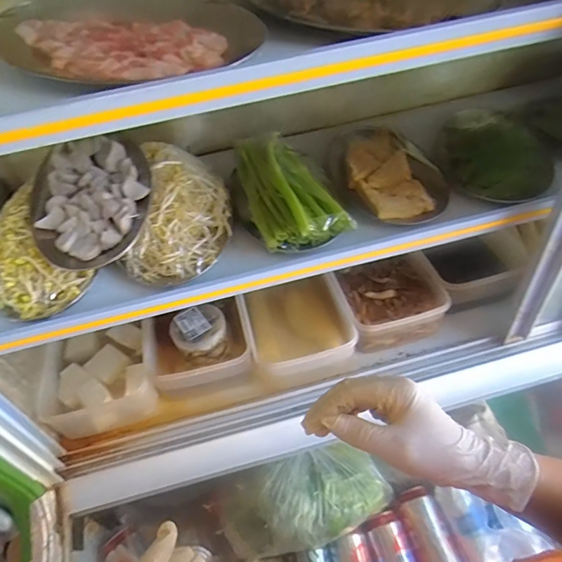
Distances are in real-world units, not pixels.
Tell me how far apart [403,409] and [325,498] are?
424mm

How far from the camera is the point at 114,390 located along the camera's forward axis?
69.5 centimetres

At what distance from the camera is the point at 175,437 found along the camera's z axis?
654 millimetres

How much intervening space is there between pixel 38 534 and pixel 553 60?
1071mm

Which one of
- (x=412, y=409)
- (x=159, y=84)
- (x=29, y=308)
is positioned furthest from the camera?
(x=29, y=308)

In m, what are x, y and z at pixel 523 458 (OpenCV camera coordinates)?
(0.176, 0.129, 0.309)

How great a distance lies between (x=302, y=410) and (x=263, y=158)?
392mm

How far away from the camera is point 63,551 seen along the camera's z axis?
23.68 inches

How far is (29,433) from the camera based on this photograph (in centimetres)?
57.2

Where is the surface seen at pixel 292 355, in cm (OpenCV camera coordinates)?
(1.9, 12.3, 70.4)

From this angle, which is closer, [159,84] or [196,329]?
[159,84]

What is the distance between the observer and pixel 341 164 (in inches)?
26.61

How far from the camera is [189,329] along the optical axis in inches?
26.74

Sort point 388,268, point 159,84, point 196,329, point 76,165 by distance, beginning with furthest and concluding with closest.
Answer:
point 388,268 > point 196,329 > point 76,165 > point 159,84

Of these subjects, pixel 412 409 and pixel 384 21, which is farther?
pixel 384 21

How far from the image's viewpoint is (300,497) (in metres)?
0.647

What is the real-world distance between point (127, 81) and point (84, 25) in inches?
5.67

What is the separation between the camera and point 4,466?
53.5 cm

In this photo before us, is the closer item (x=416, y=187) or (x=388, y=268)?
(x=416, y=187)

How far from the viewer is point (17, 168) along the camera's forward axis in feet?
2.302

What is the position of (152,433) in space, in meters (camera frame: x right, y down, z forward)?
(-0.198, 0.236, 0.657)

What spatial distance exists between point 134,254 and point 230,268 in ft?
0.425

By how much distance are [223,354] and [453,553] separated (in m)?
0.482
